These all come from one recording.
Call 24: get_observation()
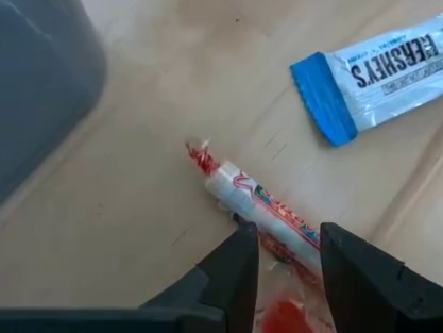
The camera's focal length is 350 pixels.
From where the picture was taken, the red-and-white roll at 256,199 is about 11.3 cm away.
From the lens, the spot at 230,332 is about 6.0 cm away.
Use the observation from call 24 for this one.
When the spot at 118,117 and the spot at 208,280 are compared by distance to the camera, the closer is the spot at 208,280.
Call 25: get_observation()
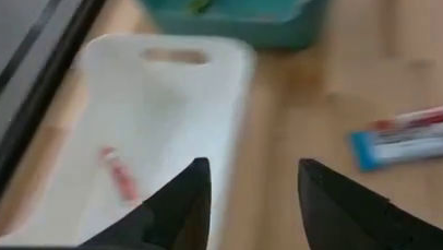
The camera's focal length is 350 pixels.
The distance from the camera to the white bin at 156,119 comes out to 32.6 cm.
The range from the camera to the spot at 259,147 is 30.2 cm.
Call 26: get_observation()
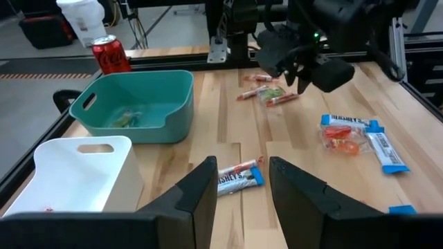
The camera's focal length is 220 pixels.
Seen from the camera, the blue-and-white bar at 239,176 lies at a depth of 33.0 cm.
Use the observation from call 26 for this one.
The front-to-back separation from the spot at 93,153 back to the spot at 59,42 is 288.2 cm.
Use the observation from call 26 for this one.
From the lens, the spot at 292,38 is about 35.1 cm away.
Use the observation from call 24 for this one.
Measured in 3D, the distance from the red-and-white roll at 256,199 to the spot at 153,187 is 3.6 cm.
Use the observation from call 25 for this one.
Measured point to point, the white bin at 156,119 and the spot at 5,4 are 205.4 cm apart.
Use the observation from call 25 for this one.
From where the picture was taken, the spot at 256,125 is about 31.3 cm away.
